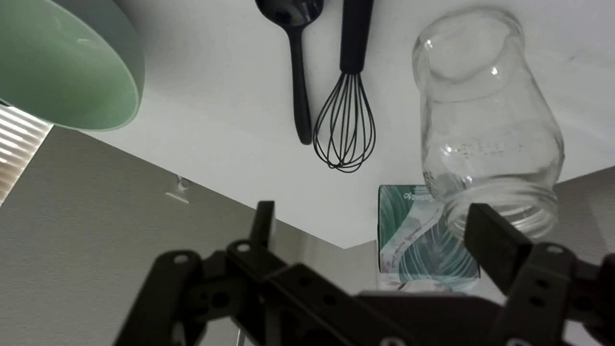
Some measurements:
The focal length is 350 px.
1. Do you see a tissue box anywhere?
Yes.
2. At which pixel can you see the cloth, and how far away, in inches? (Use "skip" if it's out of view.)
skip
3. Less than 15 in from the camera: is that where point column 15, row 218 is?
No.
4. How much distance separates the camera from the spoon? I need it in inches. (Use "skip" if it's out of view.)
From the viewpoint of this photo, the spoon is 12.9 in away.
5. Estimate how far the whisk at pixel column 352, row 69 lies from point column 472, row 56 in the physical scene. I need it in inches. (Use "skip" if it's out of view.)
The 3D distance between point column 472, row 56 and the whisk at pixel column 352, row 69 comes to 4.1 in.
